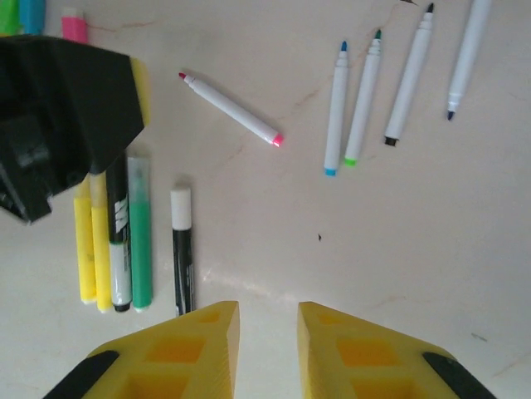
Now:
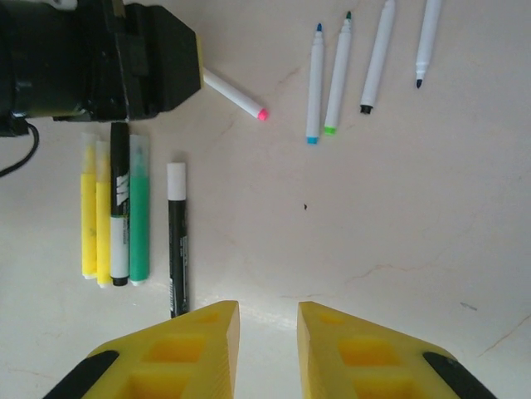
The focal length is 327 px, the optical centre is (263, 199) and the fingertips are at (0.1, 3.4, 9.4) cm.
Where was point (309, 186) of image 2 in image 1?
[326, 217]
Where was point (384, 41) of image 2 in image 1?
[416, 68]
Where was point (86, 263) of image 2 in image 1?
[85, 289]
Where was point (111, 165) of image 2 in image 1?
[107, 190]
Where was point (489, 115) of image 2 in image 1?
[522, 152]
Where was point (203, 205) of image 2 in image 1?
[210, 234]
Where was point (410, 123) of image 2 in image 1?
[437, 157]
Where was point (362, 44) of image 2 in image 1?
[391, 67]
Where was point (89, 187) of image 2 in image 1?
[83, 211]
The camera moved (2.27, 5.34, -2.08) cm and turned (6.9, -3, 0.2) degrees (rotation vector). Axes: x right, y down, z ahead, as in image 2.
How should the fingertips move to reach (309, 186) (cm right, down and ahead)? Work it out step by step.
In image 1: (326, 217)
Lens distortion: small
Corrected for the turn = (326, 217) rotated by (-6.9, 3, -0.2) degrees = (345, 257)
Shift in y = 257 - 186 = 71 px
Pixels from centre = 257 - 199 = 58 px
Depth = (focal length * move down - pixels from centre * move ahead) / shift = (327 * 5.34 - 58 * (-2.08)) / 71 = (1746.18 - (-120.64)) / 71 = 1866.82 / 71 = 26.3 cm
Right of the camera = (x - centre x) * depth / focal length = (309 - 263) * 26.3 / 327 = 3.7 cm
Down from the camera = (y - centre y) * depth / focal length = (186 - 199) * 26.3 / 327 = -1.0 cm
Offset = (right, down, depth) - fingertips = (3.7, -1.0, 26.3) - (0.1, 3.4, 9.4) = (3.6, -4.4, 16.9) cm
Between the fingers? no
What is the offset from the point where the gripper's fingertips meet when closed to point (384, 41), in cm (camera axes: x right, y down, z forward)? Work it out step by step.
In image 1: (416, 68)
Lens distortion: small
Corrected for the turn = (416, 68) rotated by (-6.9, 3, -0.2) degrees = (430, 109)
Shift in y = 109 - 41 = 68 px
Pixels from centre = 109 - 199 = -90 px
Depth = (focal length * move down - pixels from centre * move ahead) / shift = (327 * 5.34 - (-90) * (-2.08)) / 68 = (1746.18 - 187.2) / 68 = 1558.98 / 68 = 22.9 cm
Right of the camera = (x - centre x) * depth / focal length = (384 - 263) * 22.9 / 327 = 8.5 cm
Down from the camera = (y - centre y) * depth / focal length = (41 - 199) * 22.9 / 327 = -11.1 cm
Offset = (right, down, depth) - fingertips = (8.5, -11.1, 22.9) - (0.1, 3.4, 9.4) = (8.4, -14.5, 13.5) cm
Between the fingers? no
